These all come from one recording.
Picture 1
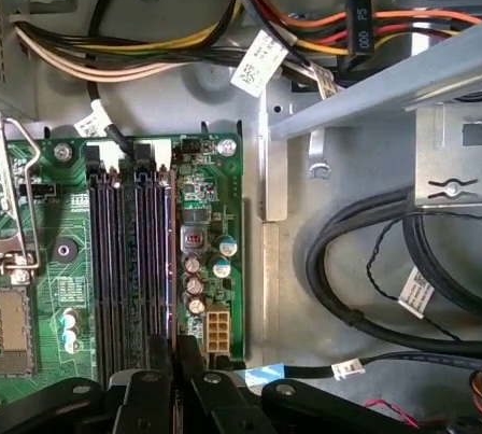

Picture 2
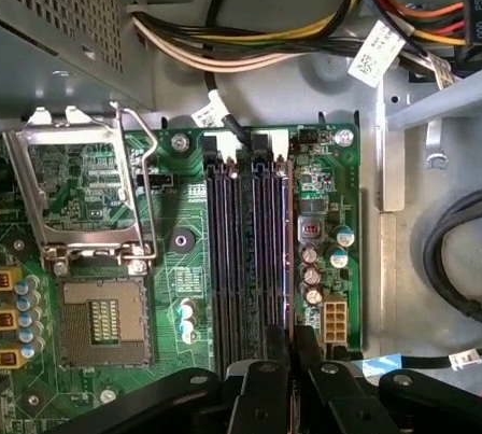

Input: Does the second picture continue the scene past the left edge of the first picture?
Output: Yes.
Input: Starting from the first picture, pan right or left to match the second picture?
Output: Left.
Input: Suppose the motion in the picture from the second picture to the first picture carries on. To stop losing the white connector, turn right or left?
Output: Left.
